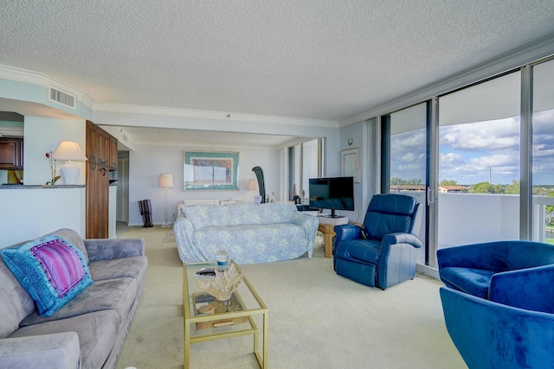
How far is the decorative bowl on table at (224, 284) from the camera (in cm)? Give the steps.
Opposite edges: (206, 292), (234, 264)
True size: about 28.8 cm
Size in the image = sqrt((234 - 206)^2 + (292 - 264)^2) = 40 px
Focal length: about 280 px
Depth = focal length * true size / size in the image = 280 * 28.8 / 40 = 201.6 cm
